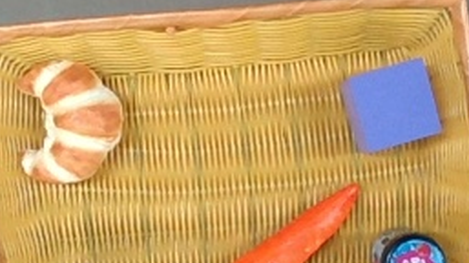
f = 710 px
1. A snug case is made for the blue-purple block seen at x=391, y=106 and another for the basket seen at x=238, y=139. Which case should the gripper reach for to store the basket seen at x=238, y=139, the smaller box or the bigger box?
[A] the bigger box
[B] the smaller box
[A] the bigger box
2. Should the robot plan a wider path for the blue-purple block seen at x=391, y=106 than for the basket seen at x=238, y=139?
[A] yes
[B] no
[B] no
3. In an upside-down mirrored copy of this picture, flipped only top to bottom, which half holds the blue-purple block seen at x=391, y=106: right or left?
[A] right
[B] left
[A] right
